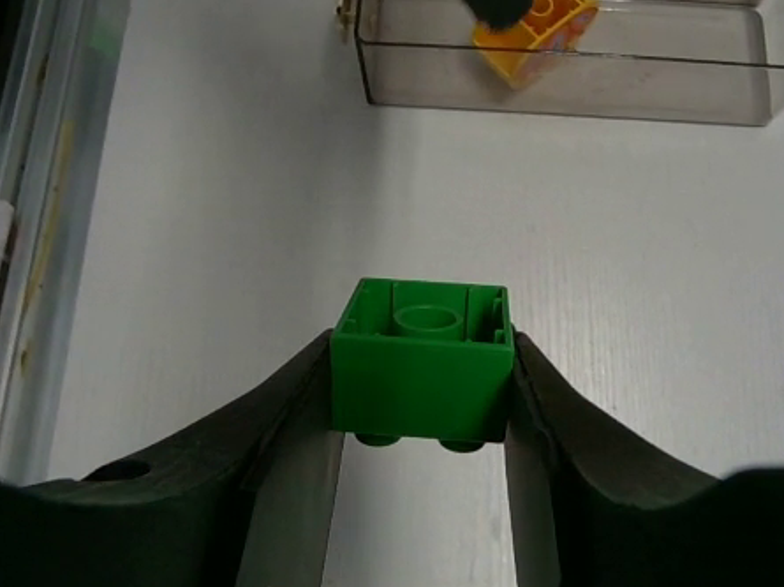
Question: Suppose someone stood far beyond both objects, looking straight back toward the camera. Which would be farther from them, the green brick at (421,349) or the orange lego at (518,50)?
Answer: The green brick

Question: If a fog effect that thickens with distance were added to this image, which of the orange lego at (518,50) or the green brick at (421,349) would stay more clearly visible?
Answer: The green brick

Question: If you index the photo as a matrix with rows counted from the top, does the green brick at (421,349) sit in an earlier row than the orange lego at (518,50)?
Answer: No

